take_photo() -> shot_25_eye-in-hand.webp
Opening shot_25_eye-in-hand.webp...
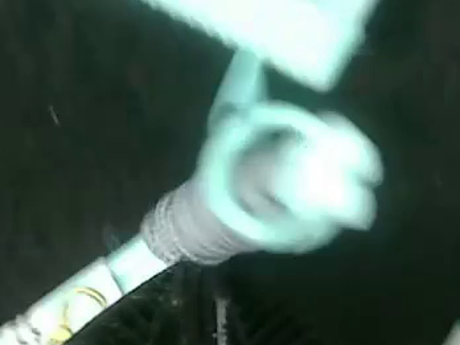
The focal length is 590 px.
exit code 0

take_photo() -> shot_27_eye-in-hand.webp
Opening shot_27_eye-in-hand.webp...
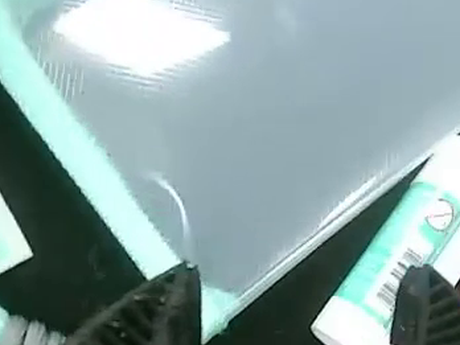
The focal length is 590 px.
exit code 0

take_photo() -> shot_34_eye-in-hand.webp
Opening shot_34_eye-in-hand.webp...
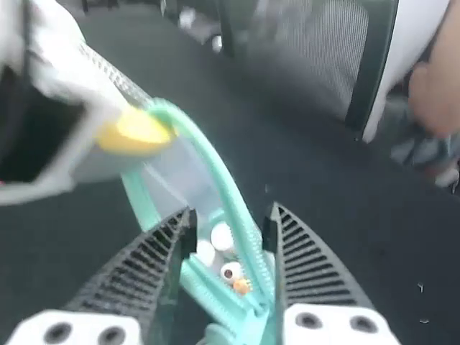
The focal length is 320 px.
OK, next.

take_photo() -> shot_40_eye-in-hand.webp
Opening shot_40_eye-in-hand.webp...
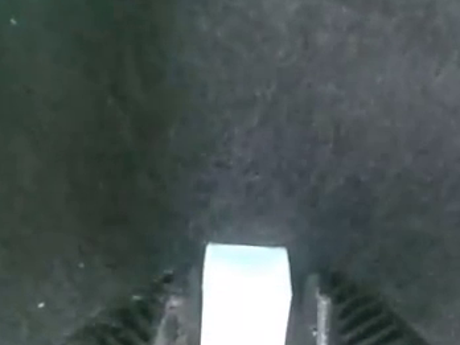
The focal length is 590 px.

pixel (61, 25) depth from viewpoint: 11 centimetres.
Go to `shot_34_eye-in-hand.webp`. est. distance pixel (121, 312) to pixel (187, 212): 5 centimetres.
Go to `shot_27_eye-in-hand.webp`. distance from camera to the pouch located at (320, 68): 20 centimetres.
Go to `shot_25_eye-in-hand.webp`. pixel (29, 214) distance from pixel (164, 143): 4 centimetres.
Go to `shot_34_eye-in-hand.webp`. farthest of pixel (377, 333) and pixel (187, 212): Pixel (187, 212).
